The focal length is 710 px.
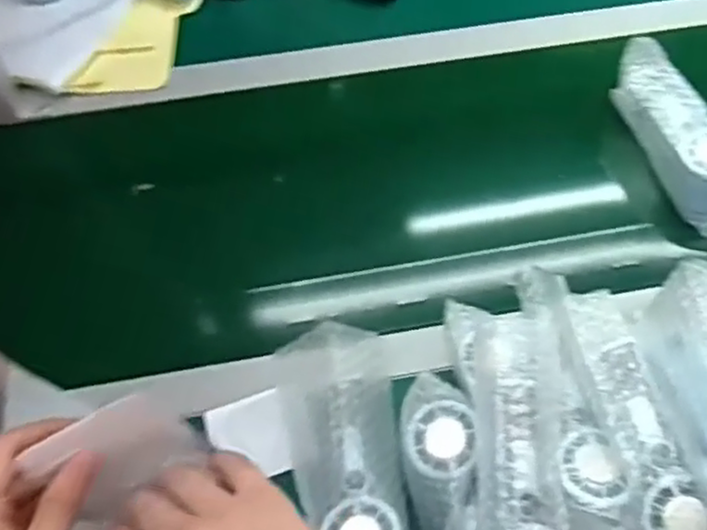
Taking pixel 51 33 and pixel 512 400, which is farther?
pixel 51 33

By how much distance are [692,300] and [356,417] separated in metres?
0.266

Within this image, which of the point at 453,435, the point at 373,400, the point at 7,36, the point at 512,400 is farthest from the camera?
the point at 7,36

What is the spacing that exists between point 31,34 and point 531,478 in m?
0.664

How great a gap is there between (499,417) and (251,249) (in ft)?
2.129

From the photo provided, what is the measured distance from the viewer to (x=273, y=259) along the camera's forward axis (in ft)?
3.541

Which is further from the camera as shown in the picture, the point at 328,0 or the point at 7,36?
the point at 328,0

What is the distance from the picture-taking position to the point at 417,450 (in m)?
0.532

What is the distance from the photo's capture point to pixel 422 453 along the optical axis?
53.1 centimetres

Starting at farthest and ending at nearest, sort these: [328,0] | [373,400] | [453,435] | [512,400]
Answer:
[328,0] → [373,400] → [453,435] → [512,400]

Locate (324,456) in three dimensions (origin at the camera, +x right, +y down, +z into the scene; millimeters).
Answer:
(-19, 145, 558)

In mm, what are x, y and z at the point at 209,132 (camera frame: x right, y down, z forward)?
(-171, -164, 918)

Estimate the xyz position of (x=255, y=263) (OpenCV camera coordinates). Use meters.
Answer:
(-0.135, -0.003, 1.076)

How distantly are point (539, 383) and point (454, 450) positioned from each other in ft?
0.307

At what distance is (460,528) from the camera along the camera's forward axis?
49.6cm

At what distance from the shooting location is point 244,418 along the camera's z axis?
24.38 inches

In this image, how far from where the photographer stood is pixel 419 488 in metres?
0.552

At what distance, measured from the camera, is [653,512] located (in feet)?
1.436

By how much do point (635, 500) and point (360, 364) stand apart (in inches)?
9.50

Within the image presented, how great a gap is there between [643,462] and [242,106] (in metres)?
0.654

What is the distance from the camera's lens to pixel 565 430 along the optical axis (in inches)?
18.78

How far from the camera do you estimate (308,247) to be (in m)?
1.077
